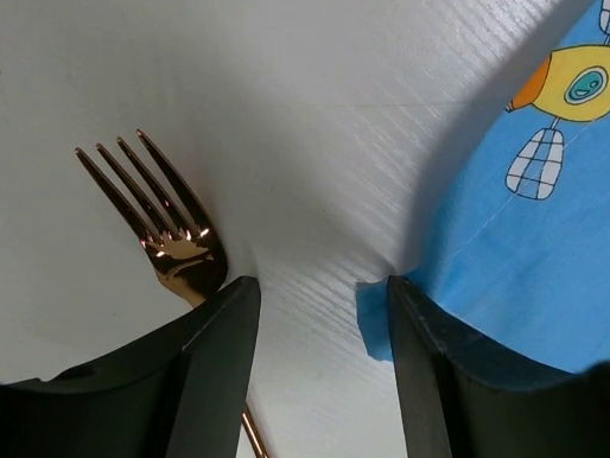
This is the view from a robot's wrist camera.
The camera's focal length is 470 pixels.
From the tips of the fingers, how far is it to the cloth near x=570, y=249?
80 millimetres
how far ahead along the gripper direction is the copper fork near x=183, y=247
5 millimetres
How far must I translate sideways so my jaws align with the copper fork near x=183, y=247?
42 millimetres left
